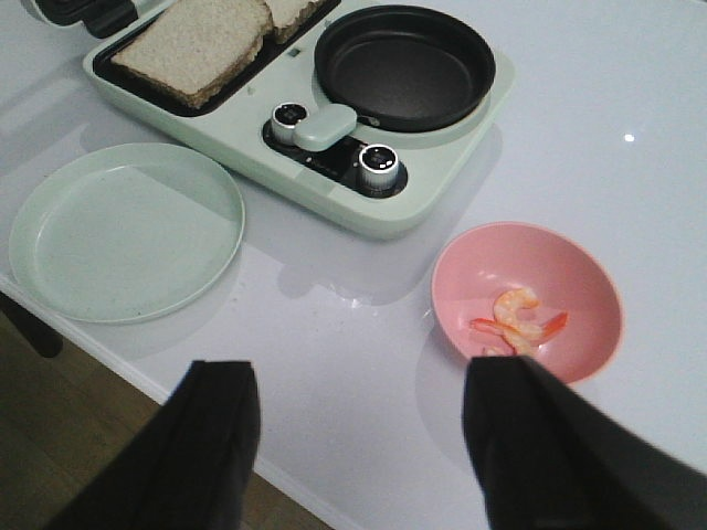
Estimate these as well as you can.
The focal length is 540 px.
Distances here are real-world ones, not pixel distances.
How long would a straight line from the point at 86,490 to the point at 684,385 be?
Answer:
44.6 cm
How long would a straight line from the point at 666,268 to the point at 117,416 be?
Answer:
106.8 cm
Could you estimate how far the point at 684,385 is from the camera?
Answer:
41.2 cm
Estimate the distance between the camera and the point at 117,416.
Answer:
114.7 cm
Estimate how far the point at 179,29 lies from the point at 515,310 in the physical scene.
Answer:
39.1 cm
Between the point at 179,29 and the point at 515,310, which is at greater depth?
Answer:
the point at 179,29
